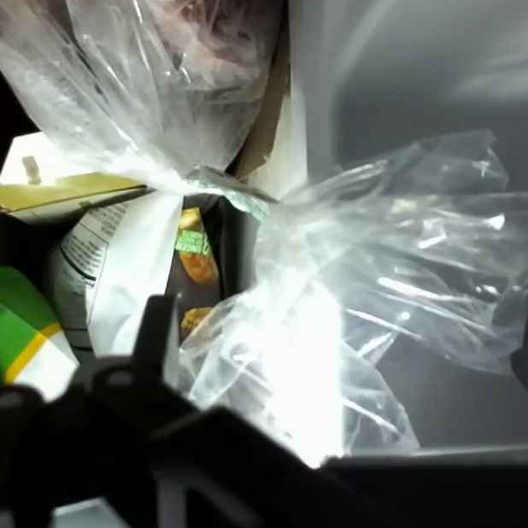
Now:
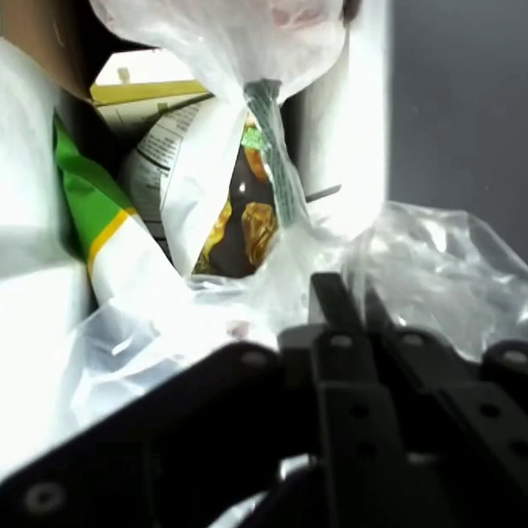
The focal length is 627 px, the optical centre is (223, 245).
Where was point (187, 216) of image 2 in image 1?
[118, 332]
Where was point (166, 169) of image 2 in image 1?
[91, 279]
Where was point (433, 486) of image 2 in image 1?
on the gripper
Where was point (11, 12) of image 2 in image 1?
out of view
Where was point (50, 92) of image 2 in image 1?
out of view
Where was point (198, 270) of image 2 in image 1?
hidden
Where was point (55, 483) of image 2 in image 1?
on the gripper
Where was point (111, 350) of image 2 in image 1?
hidden
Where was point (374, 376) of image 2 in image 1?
on the gripper
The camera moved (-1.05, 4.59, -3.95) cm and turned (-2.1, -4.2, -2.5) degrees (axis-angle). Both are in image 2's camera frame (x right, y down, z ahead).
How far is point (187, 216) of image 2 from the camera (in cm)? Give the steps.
Match in image 1: (118, 332)
Lens distortion: small
With the camera's turn undone = (118, 332) rotated by (2.1, 4.2, 2.5) degrees = (162, 304)
Disparity in y = 304 − 216 = 88 px
Pixels from centre = 304 − 245 = 59 px
Depth = (focal length × move down − pixels from centre × move ahead) ÷ disparity = (627 × 4.59 − 59 × (-3.95)) ÷ 88 = (2877.93 − (-233.05)) ÷ 88 = 3110.98 ÷ 88 = 35.4 cm
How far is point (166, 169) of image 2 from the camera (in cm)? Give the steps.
Match in image 1: (91, 279)
Lens distortion: small
With the camera's turn undone = (91, 279) rotated by (2.1, 4.2, 2.5) degrees = (138, 251)
Disparity in y = 251 − 169 = 82 px
Pixels from centre = 251 − 245 = 6 px
Depth = (focal length × move down − pixels from centre × move ahead) ÷ disparity = (627 × 4.59 − 6 × (-3.95)) ÷ 82 = (2877.93 − (-23.7)) ÷ 82 = 2901.63 ÷ 82 = 35.4 cm
